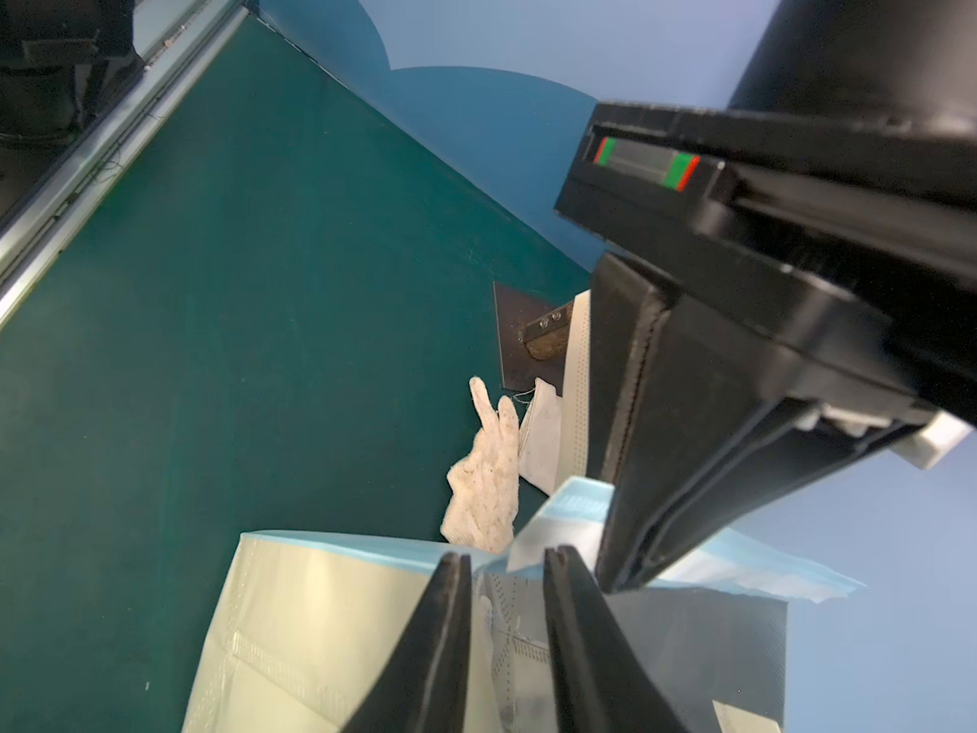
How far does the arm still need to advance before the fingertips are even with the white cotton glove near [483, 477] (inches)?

10.8

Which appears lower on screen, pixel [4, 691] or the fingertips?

pixel [4, 691]

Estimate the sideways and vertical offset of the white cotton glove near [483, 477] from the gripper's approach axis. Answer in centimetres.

left 2.1, down 22.5

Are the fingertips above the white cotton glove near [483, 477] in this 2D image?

no

